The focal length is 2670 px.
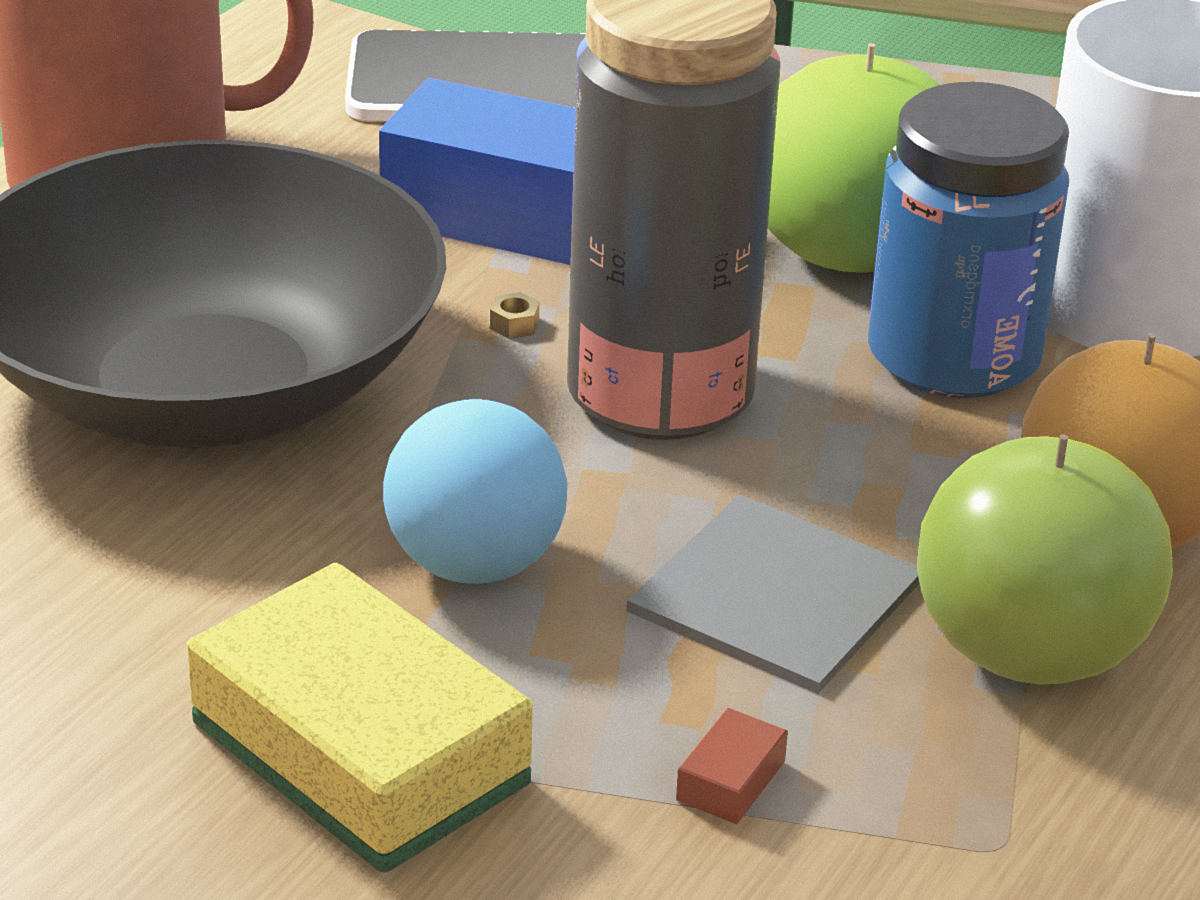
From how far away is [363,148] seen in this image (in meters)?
1.06

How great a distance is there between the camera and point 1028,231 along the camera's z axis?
88.4 cm

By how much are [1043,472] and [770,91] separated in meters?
0.15

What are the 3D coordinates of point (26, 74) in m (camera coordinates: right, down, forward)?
(-0.209, -0.137, 0.975)

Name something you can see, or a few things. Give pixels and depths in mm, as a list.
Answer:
- nut (514, 315): 944 mm

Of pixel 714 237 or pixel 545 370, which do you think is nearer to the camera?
pixel 714 237

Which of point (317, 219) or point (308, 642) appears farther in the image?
point (317, 219)

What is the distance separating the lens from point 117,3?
95.2 cm

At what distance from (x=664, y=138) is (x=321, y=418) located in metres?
0.16

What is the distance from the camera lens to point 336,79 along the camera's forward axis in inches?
43.45

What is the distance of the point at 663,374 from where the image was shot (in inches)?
34.52

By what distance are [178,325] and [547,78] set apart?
226 millimetres

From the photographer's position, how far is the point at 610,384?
886 mm

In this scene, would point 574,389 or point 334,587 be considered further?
point 574,389

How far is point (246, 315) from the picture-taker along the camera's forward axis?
947 millimetres

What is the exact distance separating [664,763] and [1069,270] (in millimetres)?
278

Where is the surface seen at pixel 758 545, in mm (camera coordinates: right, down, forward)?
(50, 30, 846)

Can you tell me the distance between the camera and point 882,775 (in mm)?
766
